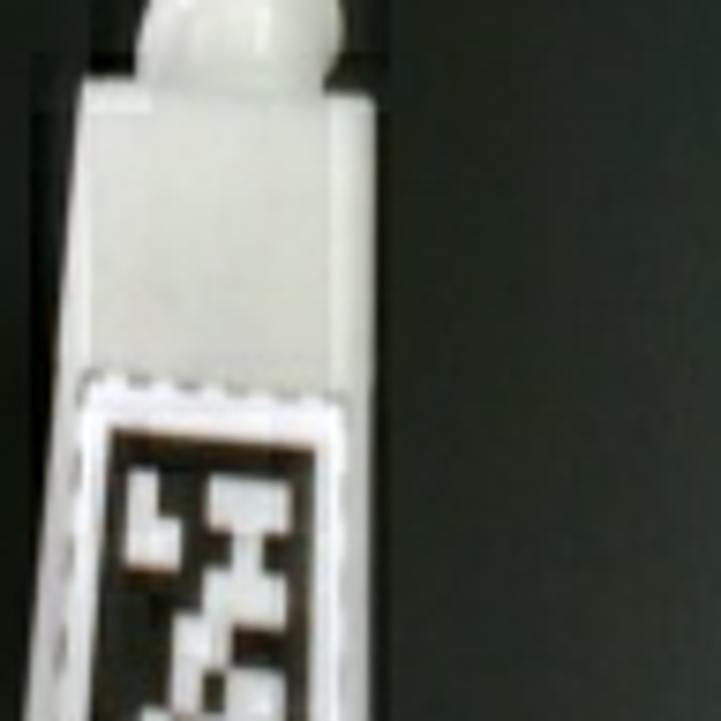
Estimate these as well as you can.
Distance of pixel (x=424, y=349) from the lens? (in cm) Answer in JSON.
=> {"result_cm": 14.9}
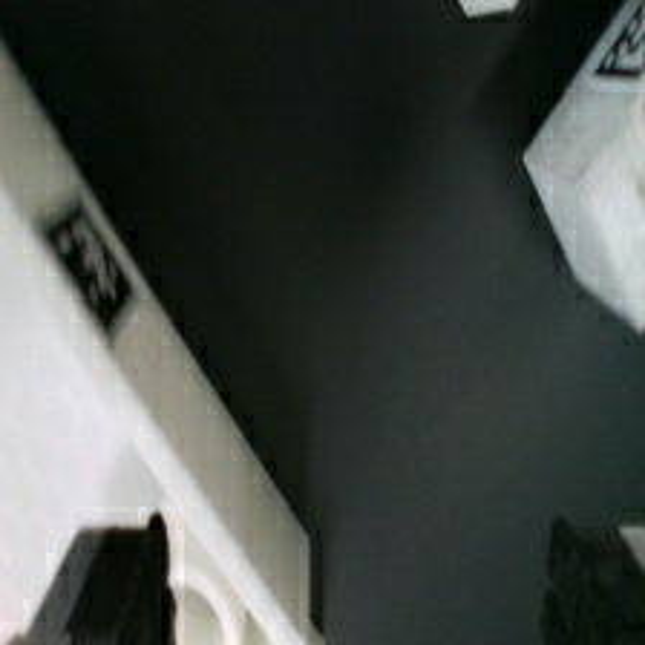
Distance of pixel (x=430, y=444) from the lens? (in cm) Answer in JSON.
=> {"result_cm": 15.7}
